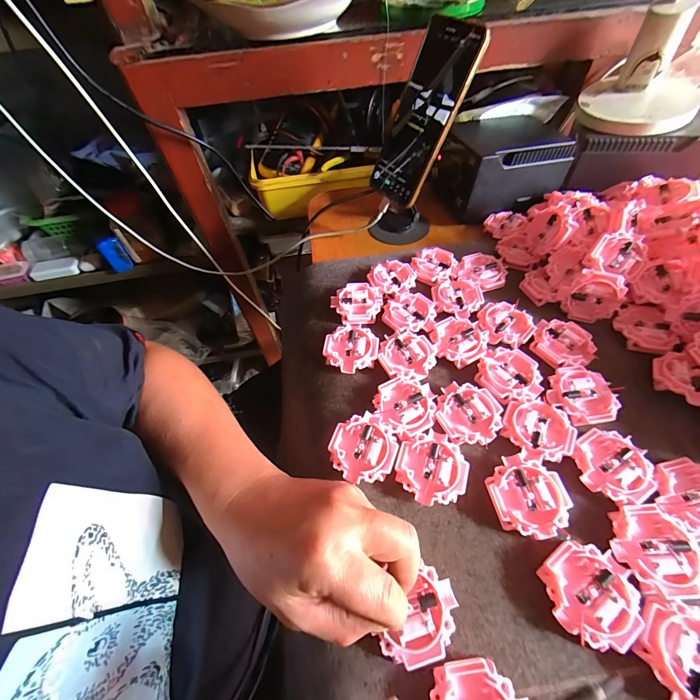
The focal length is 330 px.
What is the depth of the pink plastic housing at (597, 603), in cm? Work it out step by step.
Edge pixels: (550, 555), (637, 639)
Real span across the line of sight ≈ 7.7 cm
Span in the image = √((637 − 550)² + (639 − 555)²) = 121 px
Depth = focal length × real span ÷ span in the image = 330 × 7.7 ÷ 121 = 21.0 cm
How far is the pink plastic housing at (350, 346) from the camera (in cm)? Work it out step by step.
Edge pixels: (322, 349), (378, 349)
Real span across the line of sight ≈ 5.5 cm
Span in the image = 378 − 322 = 56 px
Depth = focal length × real span ÷ span in the image = 330 × 5.5 ÷ 56 = 32.4 cm
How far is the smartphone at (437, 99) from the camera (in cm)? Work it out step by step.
Edge pixels: (464, 20), (385, 197)
Real span across the line of sight ≈ 21.4 cm
Span in the image = √((464 − 385)² + (197 − 20)²) = 194 px
Depth = focal length × real span ÷ span in the image = 330 × 21.4 ÷ 194 = 36.4 cm
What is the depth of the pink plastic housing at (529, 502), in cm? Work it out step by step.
Edge pixels: (490, 498), (570, 498)
Real span across the line of sight ≈ 6.0 cm
Span in the image = 570 − 490 = 80 px
Depth = focal length × real span ÷ span in the image = 330 × 6.0 ÷ 80 = 24.8 cm
